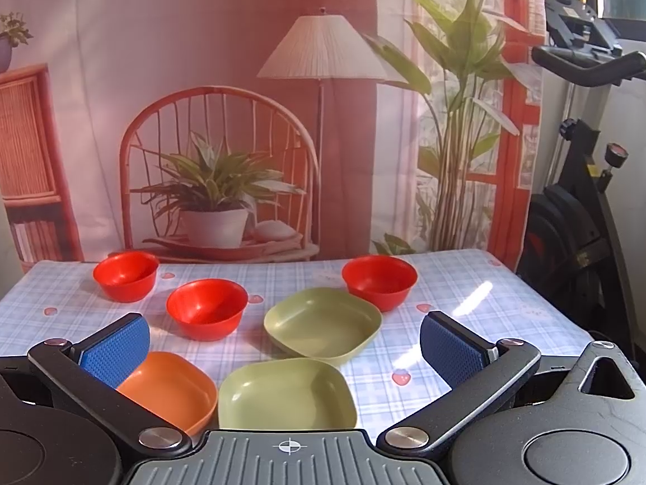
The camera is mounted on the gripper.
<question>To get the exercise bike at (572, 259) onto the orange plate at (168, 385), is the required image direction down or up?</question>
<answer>Down.</answer>
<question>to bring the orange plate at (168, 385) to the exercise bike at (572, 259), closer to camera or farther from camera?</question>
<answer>Farther.</answer>
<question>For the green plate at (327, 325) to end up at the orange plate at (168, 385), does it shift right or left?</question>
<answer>Left.</answer>
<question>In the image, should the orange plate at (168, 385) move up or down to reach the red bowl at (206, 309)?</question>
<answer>Up.</answer>
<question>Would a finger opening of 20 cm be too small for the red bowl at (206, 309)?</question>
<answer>No.</answer>
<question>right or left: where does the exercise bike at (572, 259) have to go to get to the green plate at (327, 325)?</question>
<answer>Left.</answer>
